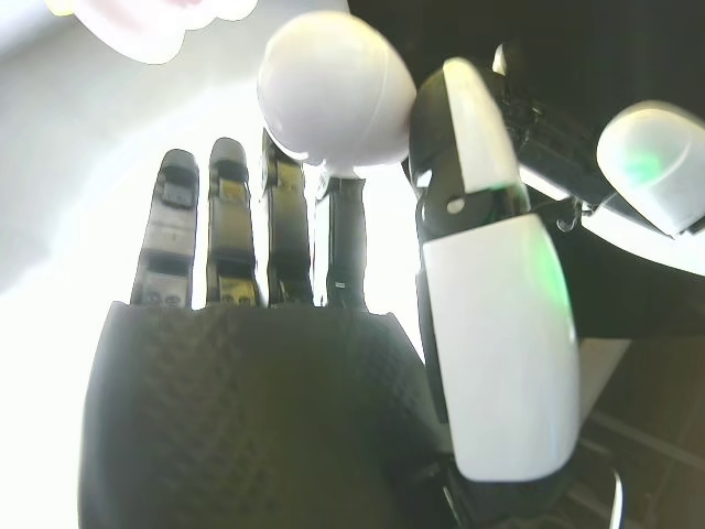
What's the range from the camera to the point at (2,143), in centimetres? 23.2 centimetres or so.
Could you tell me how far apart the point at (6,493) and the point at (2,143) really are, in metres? ~0.323 metres
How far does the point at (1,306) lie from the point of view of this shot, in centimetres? Roughly 25.8 centimetres.
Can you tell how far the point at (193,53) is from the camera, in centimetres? About 27.0 centimetres.
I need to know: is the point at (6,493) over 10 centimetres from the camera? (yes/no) Yes.
